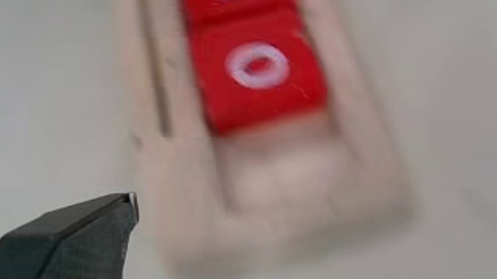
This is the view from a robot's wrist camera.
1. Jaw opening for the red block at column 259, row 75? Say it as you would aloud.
Thirty-one millimetres.
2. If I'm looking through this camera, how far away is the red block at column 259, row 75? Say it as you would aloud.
One hundred fifty-eight millimetres.
